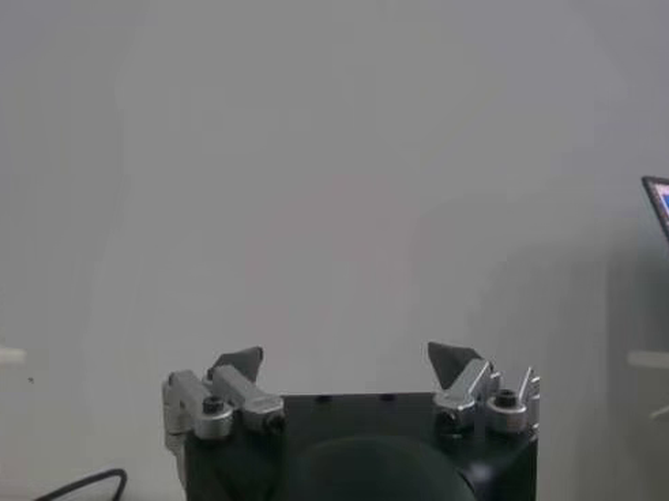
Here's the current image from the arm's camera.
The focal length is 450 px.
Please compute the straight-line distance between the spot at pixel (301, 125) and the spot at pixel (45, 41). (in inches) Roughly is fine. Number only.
14
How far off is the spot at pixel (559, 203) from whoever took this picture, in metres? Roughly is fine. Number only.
0.71
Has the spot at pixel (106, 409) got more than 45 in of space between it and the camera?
No.
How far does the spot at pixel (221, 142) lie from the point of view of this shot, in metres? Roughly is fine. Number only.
0.62
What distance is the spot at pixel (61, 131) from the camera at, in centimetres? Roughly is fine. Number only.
58
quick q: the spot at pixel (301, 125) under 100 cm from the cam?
Yes.
